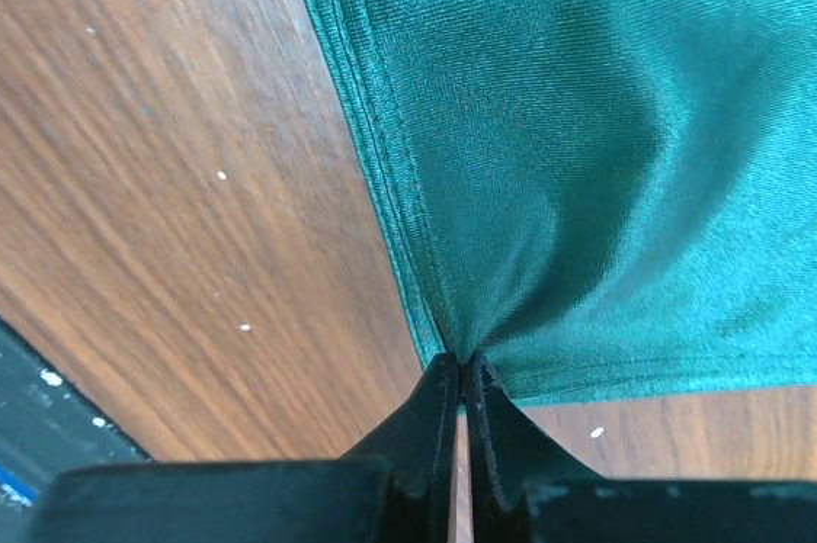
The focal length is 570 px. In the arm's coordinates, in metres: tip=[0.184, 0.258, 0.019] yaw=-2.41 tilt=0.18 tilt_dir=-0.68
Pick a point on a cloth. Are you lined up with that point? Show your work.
Cloth: pixel (638, 148)
Where the gripper would land: (463, 342)
Offset right in the picture ≈ 0.037 m
Offset up in the picture ≈ 0.057 m
Picture right, in the arm's axes = (cos(yaw), sin(yaw)) = (cos(-2.41), sin(-2.41)) = (-0.744, -0.668)
Picture up, in the arm's axes = (-sin(yaw), cos(yaw)) = (0.668, -0.744)
Move = offset right × picture right + offset up × picture up = 0.037 × (-0.744, -0.668) + 0.057 × (0.668, -0.744) = (0.011, -0.067) m
New position = tip + move = (0.184, 0.258) + (0.011, -0.067) = (0.195, 0.191) m
Length of the move = √(0.011² + (-0.067)²) = 0.068 m
Lined up (within 0.02 m)? 0.068 ≥ 0.02, so no
